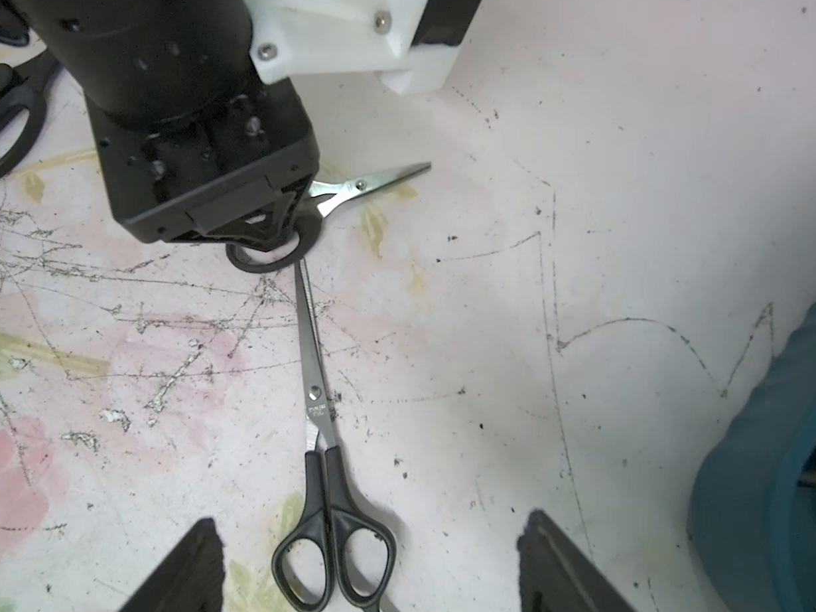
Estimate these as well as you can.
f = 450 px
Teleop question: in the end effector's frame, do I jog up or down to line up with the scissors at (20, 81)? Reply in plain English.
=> Move up.
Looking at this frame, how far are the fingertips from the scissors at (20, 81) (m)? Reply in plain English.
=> 0.335 m.
